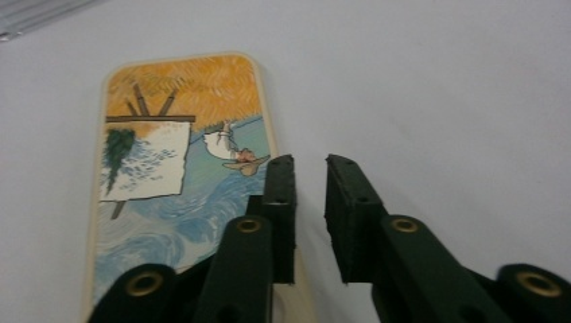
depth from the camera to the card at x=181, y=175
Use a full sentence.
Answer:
The camera sees the card at x=181, y=175 at a depth of 13.8 cm.
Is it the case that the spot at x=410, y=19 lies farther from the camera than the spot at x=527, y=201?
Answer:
yes
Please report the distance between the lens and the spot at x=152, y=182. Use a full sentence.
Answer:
Looking through the camera, the spot at x=152, y=182 is about 13.6 cm away.
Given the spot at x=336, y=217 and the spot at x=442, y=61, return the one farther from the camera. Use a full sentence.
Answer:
Of the spot at x=336, y=217 and the spot at x=442, y=61, the more remote from the camera is the spot at x=442, y=61.
